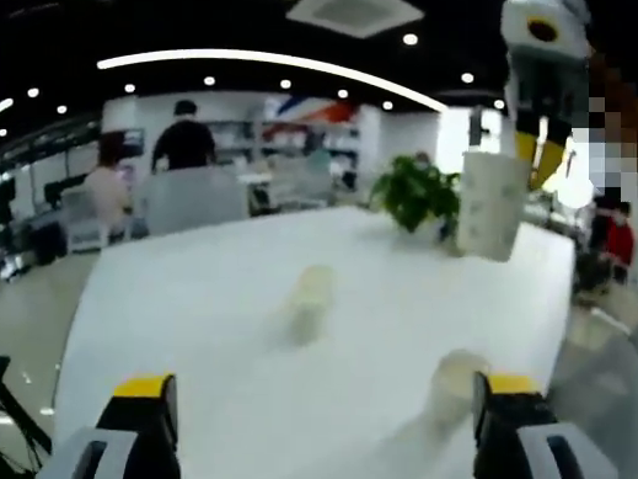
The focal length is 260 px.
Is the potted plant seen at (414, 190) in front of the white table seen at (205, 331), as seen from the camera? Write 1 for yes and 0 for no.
0

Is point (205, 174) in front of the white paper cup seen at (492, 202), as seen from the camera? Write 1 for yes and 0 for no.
0

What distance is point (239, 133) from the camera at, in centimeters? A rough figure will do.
I'd estimate 482 cm.

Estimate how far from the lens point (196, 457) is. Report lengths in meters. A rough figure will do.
It's 0.19 m away.

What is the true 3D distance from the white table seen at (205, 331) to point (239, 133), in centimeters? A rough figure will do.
About 517 cm.

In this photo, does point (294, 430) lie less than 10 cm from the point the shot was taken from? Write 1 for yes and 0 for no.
0

